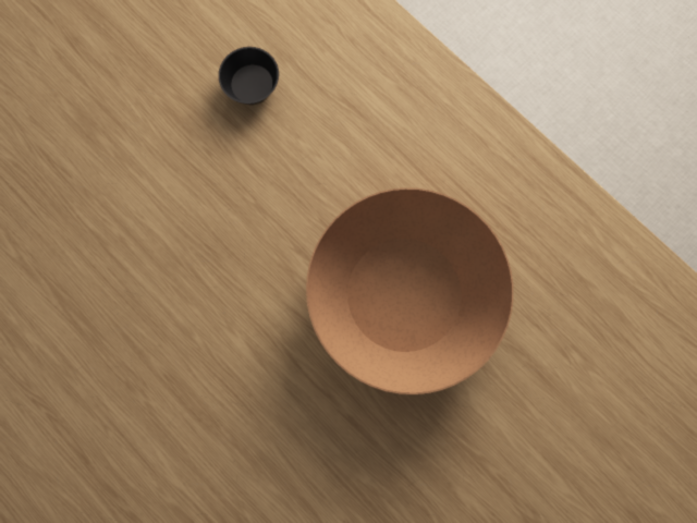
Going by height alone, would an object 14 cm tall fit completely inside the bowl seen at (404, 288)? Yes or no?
No.
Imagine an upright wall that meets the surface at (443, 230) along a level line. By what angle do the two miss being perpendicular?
44 degrees.
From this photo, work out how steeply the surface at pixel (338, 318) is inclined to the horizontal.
42 degrees.
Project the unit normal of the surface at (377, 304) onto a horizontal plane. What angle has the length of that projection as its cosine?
90 degrees.
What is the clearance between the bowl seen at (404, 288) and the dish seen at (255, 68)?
20 cm.
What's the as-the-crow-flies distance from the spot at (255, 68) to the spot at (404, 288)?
38 cm.
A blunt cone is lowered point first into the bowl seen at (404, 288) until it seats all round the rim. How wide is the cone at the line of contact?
25 cm.
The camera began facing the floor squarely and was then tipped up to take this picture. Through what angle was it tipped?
10 degrees.
